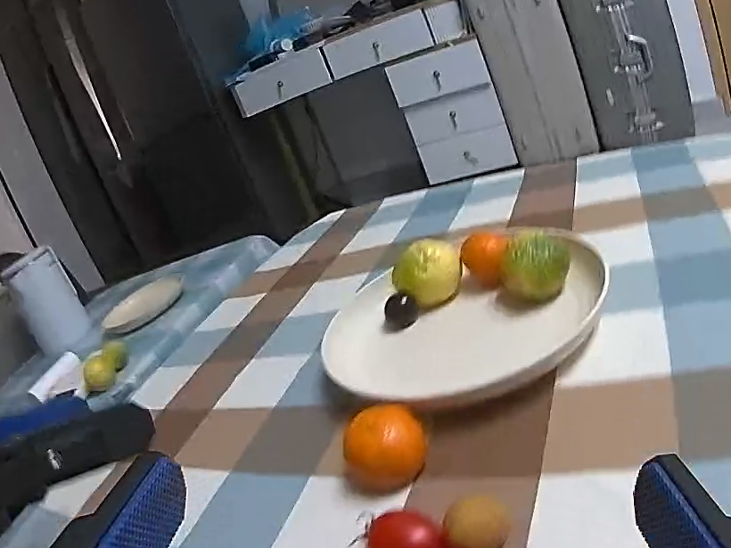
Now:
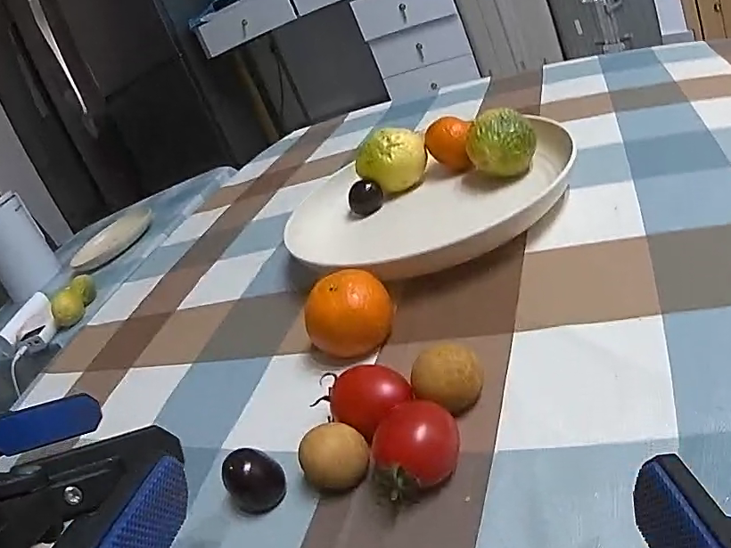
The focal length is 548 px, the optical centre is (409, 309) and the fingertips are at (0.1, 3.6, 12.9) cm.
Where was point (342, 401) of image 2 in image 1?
[378, 543]
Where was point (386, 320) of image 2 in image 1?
[419, 456]
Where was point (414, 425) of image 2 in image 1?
out of view
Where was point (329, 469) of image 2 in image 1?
out of view
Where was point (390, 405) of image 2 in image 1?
out of view
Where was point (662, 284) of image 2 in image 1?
[684, 430]
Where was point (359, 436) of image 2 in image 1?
out of view
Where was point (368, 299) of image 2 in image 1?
[403, 438]
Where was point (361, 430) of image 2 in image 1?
out of view
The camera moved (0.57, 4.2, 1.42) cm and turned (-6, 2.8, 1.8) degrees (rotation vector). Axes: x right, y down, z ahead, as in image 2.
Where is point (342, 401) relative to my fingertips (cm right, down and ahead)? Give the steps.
Same point in image 1: (378, 543)
Lens distortion: too large to triangulate
Estimated depth ≈ 21.6 cm
Right of the camera = (x − centre x) × depth ÷ focal length = (342 − 409) × 21.6 ÷ 548 = -2.6 cm
Down from the camera = (y − centre y) × depth ÷ focal length = (401 − 309) × 21.6 ÷ 548 = 3.6 cm
Offset = (right, down, depth) − fingertips = (-2.6, 3.6, 21.6) − (0.1, 3.6, 12.9) = (-2.7, 0.0, 8.7) cm
Between the fingers? no
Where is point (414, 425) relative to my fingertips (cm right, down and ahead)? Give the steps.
Same point in image 1: out of view, so can't triangulate
Estimated depth ≈ 18.8 cm
Right of the camera = (x − centre x) × depth ÷ focal length = (414 − 409) × 18.8 ÷ 548 = 0.2 cm
Down from the camera = (y − centre y) × depth ÷ focal length = (425 − 309) × 18.8 ÷ 548 = 4.0 cm
Offset = (right, down, depth) − fingertips = (0.2, 4.0, 18.8) − (0.1, 3.6, 12.9) = (0.1, 0.4, 5.9) cm
Between the fingers? no
